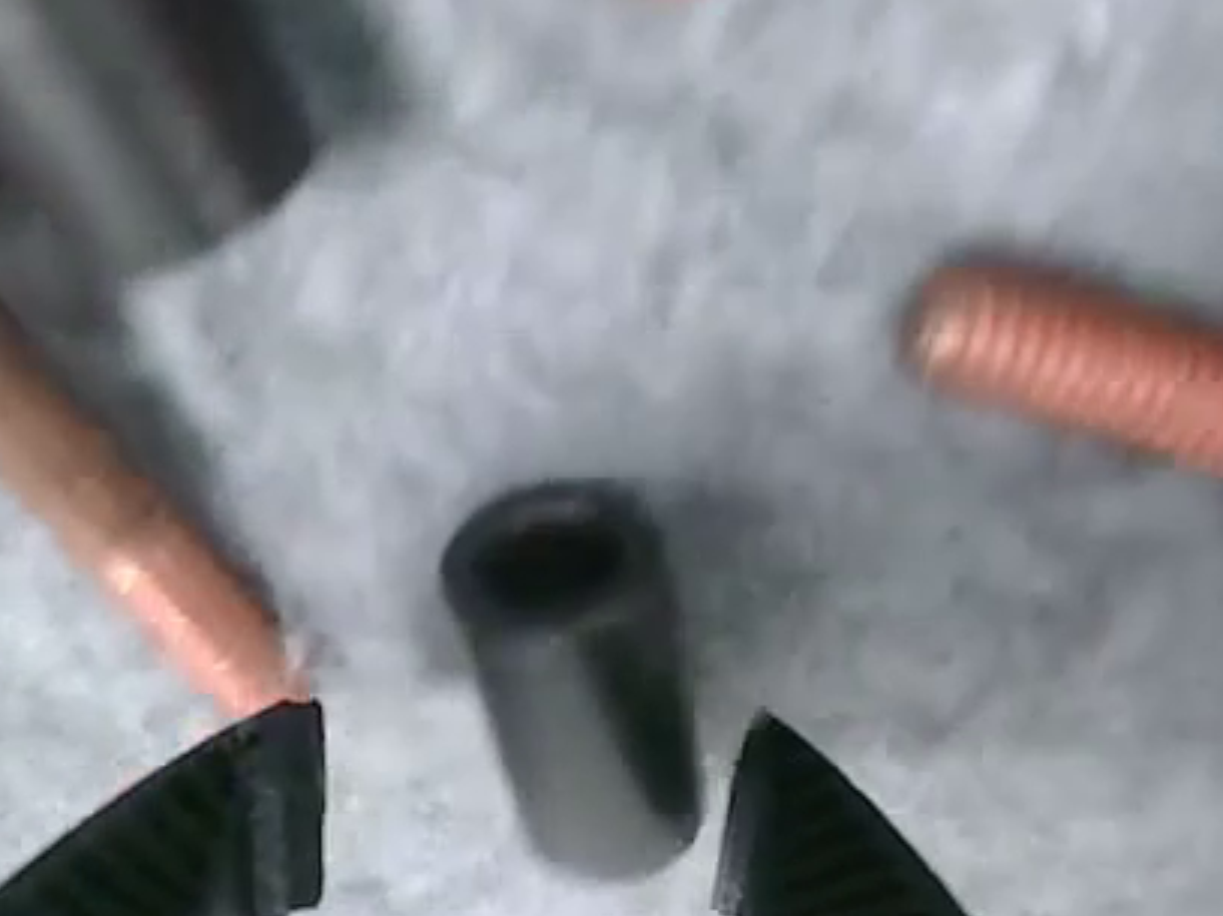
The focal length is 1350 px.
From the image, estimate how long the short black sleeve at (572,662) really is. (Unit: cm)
3.7 cm
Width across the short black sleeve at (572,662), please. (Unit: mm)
17 mm
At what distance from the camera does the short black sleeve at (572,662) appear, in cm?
10.3 cm
